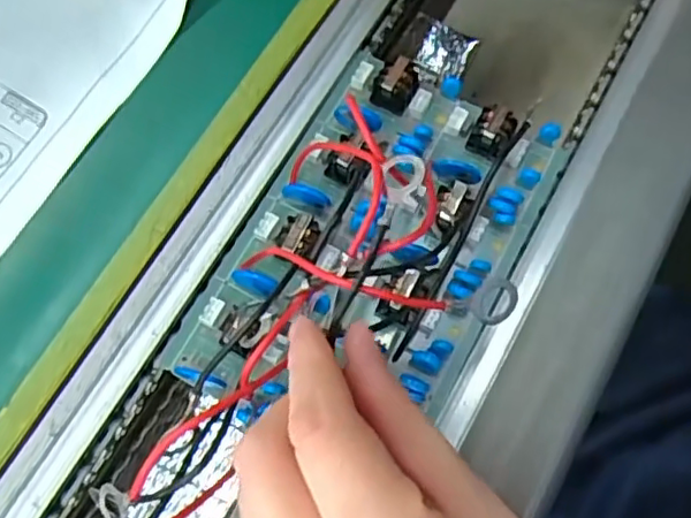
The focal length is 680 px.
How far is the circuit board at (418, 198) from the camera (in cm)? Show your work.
Edge pixels: (424, 83), (210, 404)
Real size ≈ 15.0 cm
Size in pixels = sqrt((424 - 210)^2 + (404 - 83)^2) = 386 px
Depth = focal length * real size / size in pixels = 680 * 15.0 / 386 = 26.4 cm
